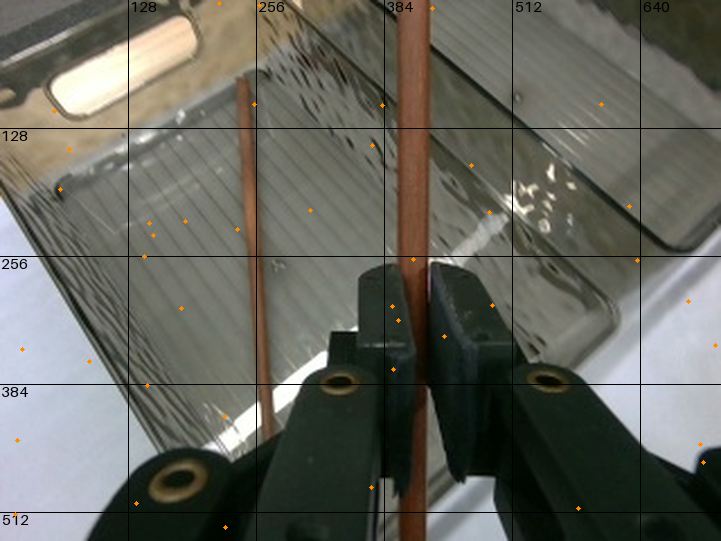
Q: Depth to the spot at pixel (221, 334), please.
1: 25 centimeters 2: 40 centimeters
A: 1
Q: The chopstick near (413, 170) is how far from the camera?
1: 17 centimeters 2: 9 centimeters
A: 2
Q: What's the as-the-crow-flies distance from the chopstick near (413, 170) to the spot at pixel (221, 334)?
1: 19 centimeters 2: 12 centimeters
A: 1
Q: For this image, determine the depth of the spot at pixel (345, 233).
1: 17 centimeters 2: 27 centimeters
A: 2
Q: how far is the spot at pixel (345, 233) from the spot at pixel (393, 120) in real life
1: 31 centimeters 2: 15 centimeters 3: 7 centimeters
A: 3
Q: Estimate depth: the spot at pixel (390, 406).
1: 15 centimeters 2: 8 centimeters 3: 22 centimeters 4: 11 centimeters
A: 2
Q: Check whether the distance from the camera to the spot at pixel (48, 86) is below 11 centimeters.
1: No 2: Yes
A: 1
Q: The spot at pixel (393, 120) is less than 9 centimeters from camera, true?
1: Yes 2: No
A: 2
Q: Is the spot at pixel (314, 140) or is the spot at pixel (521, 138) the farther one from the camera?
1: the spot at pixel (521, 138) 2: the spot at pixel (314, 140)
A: 2
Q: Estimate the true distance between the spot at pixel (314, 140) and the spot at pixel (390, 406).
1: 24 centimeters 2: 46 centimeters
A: 1
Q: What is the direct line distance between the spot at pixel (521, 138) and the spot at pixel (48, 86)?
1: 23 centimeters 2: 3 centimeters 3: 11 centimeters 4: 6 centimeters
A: 1
